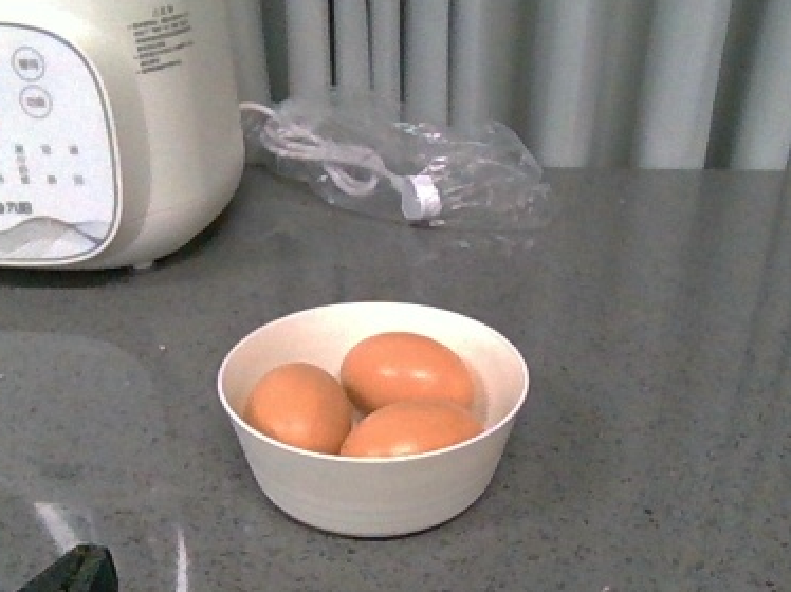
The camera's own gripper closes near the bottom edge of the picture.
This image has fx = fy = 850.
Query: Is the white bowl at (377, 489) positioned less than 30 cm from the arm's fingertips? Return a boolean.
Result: true
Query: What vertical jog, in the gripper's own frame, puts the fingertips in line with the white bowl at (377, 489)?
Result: 10.5 cm down
